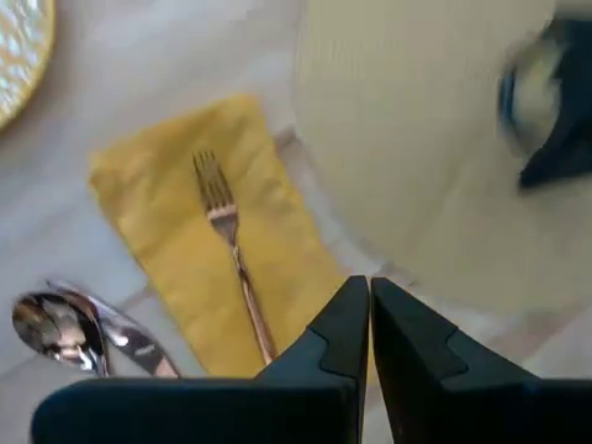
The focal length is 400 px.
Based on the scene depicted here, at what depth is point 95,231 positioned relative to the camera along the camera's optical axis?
0.982 ft

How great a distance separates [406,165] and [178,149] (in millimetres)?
176

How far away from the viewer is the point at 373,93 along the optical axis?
0.324m

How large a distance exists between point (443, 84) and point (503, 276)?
0.567 ft

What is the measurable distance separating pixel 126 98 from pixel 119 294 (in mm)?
145

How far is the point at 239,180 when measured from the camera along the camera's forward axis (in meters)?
0.300

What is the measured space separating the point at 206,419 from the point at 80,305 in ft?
0.984

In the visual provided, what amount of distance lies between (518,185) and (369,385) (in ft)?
0.688

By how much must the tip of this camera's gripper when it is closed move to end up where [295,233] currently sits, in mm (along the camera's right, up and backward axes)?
(-19, 11, -191)

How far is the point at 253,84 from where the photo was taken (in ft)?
1.042

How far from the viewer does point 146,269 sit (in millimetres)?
294

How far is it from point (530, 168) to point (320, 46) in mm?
199

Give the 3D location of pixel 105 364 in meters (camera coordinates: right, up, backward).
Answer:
(-0.135, -0.102, -0.294)

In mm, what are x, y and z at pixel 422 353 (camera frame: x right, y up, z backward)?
(20, -21, -62)

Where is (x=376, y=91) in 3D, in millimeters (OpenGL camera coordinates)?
(67, 107, -324)

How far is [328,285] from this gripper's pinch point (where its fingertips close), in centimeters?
19.7

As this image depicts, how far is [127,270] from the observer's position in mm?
300

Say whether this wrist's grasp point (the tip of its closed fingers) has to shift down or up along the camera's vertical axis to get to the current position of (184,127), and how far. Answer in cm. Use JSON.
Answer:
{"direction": "up", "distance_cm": 8.7}

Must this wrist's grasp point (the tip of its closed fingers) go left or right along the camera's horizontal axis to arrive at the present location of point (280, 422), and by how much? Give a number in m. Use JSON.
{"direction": "left", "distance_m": 0.020}

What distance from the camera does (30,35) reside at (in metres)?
0.302

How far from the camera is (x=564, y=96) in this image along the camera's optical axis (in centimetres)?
23.5

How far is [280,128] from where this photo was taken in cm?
31.7
